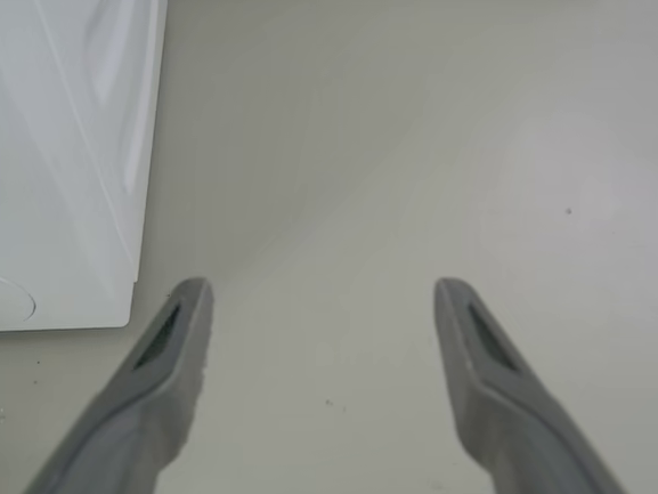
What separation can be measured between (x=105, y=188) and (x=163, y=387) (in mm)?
337

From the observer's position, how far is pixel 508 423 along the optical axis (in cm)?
8.0

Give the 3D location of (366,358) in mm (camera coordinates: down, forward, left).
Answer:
(97, 488, -32)

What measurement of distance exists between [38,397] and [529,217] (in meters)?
0.493

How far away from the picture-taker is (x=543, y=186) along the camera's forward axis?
0.620m

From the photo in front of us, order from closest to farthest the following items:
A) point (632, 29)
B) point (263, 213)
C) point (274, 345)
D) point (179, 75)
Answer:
point (274, 345) < point (263, 213) < point (179, 75) < point (632, 29)

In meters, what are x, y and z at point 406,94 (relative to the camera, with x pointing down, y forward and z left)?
(-0.185, 0.688, -0.093)

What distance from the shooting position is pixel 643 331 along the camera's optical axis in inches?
20.72

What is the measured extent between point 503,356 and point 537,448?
19 mm

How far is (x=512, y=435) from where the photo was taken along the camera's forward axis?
0.079 meters

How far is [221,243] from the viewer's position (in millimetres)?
545

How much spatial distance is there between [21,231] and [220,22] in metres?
0.502

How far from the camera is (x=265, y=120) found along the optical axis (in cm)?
64.6

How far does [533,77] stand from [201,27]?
1.412 ft

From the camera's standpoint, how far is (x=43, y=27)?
278 millimetres

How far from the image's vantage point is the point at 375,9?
78.2 cm

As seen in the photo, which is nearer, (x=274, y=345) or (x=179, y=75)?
(x=274, y=345)

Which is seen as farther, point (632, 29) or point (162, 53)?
point (632, 29)

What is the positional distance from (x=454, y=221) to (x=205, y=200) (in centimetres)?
25.6

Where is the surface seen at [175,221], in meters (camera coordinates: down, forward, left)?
(-0.025, 0.556, 0.153)

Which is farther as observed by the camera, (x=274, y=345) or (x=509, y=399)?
(x=274, y=345)

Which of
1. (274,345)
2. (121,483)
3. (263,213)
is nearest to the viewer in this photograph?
(121,483)

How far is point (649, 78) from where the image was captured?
29.24 inches
